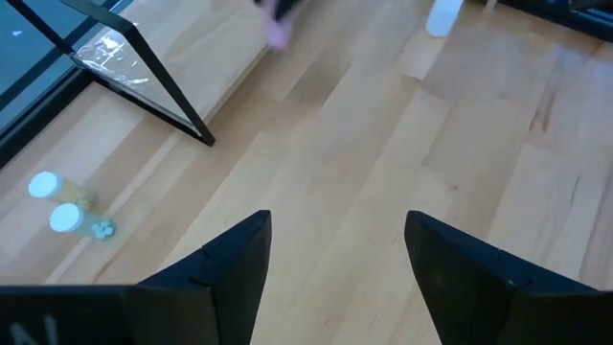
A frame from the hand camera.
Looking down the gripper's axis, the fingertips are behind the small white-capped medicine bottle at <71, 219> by 6.1 in.
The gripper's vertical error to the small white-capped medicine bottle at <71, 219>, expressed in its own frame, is 3.1 in down.
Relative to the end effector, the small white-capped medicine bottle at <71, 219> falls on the left.
